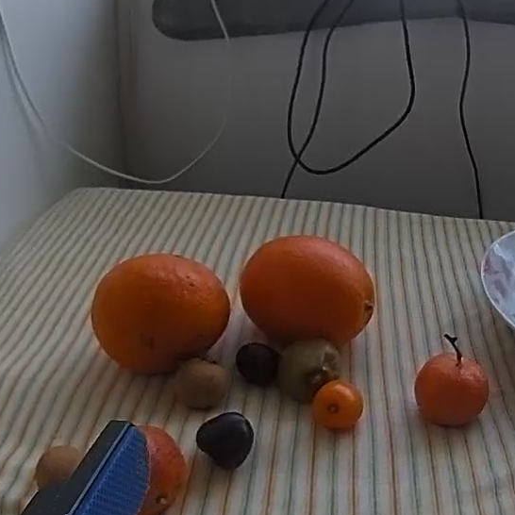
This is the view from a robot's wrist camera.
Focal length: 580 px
Would turning the camera to the right make the tiny orange fruit located at <339, 405> drift toward the edge of the frame?
No.

Rotate this picture by 180°. Which side is the tiny orange fruit located at <339, 405> on relative to the stemmed mandarin located at <450, 389>, left or right?
Right.

Was the camera aimed too far right to have the stemmed mandarin located at <450, 389> centred?
No.

